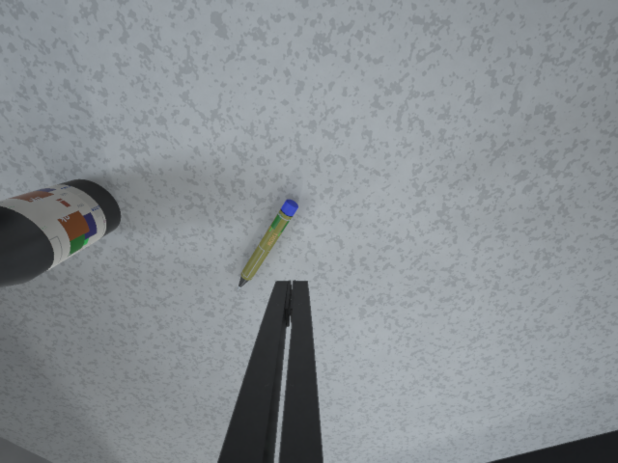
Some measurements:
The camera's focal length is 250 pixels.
Is the pen located at the right of the gripper, in this picture?
No
How far ahead of the fingertips is the bottle, measured along the gripper's pointing direction? Answer in a sentence.
The forward distance from the fingertips along the gripper's axis to the bottle is 27 mm.
How far left or right of the fingertips is the bottle? Answer in a sentence.
The TCP must translate sideways to align with the bottle, by 134 mm to the left.
L/R offset to the spot at [549, 172] from the tips? Answer in a sentence.
Measured left/right from the fingertips, the spot at [549, 172] sits 170 mm to the right.
Along the approach direction, how far must the gripper still advance to reach the spot at [549, 172]? Answer in a sentence.
In the gripper's forward direction, the gap from the tips to the spot at [549, 172] measures 73 mm.
Exercise: find the lateral displacement from the fingertips to the spot at [595, 239]. Answer in a sentence.
Relative to the jaws, the side-to-side position of the spot at [595, 239] is 224 mm to the right.
From the jaws, how far left or right is the spot at [468, 219]? Answer in a sentence.
Centering the tool tip on the spot at [468, 219] calls for a sideways translation of 125 mm to the right.
